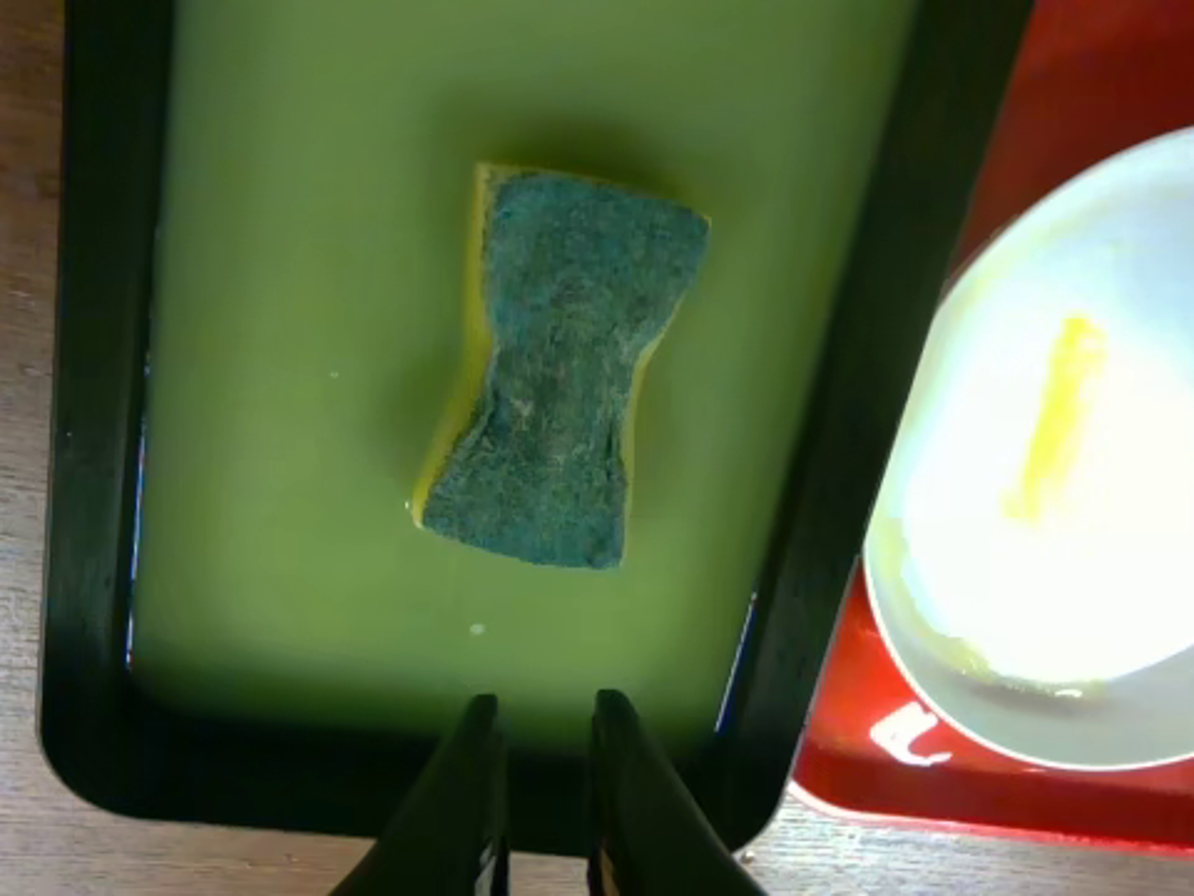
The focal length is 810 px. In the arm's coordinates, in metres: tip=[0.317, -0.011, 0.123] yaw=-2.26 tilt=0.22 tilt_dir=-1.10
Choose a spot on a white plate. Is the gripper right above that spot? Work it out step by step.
White plate: at (1108, 551)
Spot straight below the gripper: (512, 482)
Offset right in the picture ≈ 0.184 m
Offset up in the picture ≈ -0.033 m
Picture right, in the arm's axes = (cos(yaw), sin(yaw)) = (cos(-2.26), sin(-2.26)) = (-0.636, -0.772)
Picture up, in the arm's axes = (-sin(yaw), cos(yaw)) = (0.772, -0.636)
Move = offset right * picture right + offset up * picture up = 0.184 * (-0.636, -0.772) + (-0.033) * (0.772, -0.636) = (-0.143, -0.121) m
Target = tip + move = (0.317, -0.011) + (-0.143, -0.121) = (0.174, -0.132) m
Distance to move = sqrt((-0.143)^2 + (-0.121)^2) = 0.187 m
Lined up (within 0.02 m)? 0.187 >= 0.02, so no
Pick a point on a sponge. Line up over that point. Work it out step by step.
Sponge: at (588, 250)
Spot straight below the gripper: (512, 482)
Offset right in the picture ≈ 0.017 m
Offset up in the picture ≈ 0.055 m
Picture right, in the arm's axes = (cos(yaw), sin(yaw)) = (cos(-2.26), sin(-2.26)) = (-0.636, -0.772)
Picture up, in the arm's axes = (-sin(yaw), cos(yaw)) = (0.772, -0.636)
Move = offset right * picture right + offset up * picture up = 0.017 * (-0.636, -0.772) + 0.055 * (0.772, -0.636) = (0.032, -0.048) m
Target = tip + move = (0.317, -0.011) + (0.032, -0.048) = (0.349, -0.059) m
Distance to move = sqrt(0.032^2 + (-0.048)^2) = 0.058 m
Already lined up (within 0.02 m)? 0.058 >= 0.02, so no
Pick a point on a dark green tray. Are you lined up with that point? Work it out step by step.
Dark green tray: at (157, 762)
Spot straight below the gripper: (512, 482)
Offset right in the picture ≈ -0.095 m
Offset up in the picture ≈ -0.078 m
Picture right, in the arm's axes = (cos(yaw), sin(yaw)) = (cos(-2.26), sin(-2.26)) = (-0.636, -0.772)
Picture up, in the arm's axes = (-sin(yaw), cos(yaw)) = (0.772, -0.636)
Move = offset right * picture right + offset up * picture up = -0.095 * (-0.636, -0.772) + (-0.078) * (0.772, -0.636) = (0.000, 0.123) m
Target = tip + move = (0.317, -0.011) + (0.000, 0.123) = (0.317, 0.112) m
Distance to move = sqrt(0.000^2 + 0.123^2) = 0.123 m
Lined up (within 0.02 m)? 0.123 >= 0.02, so no
